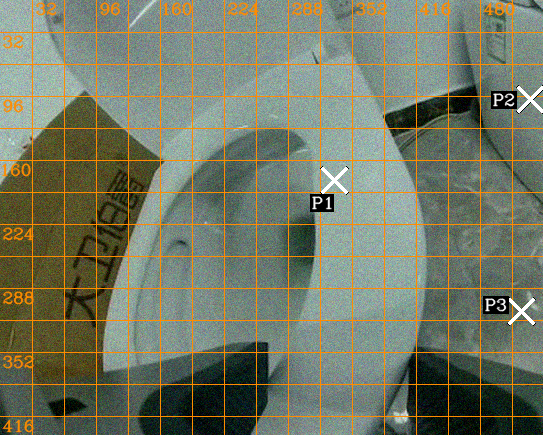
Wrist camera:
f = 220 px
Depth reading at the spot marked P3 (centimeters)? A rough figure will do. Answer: 24 cm
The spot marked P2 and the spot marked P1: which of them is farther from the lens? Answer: the spot marked P2
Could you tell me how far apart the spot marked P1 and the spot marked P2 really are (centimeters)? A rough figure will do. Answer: 44 cm
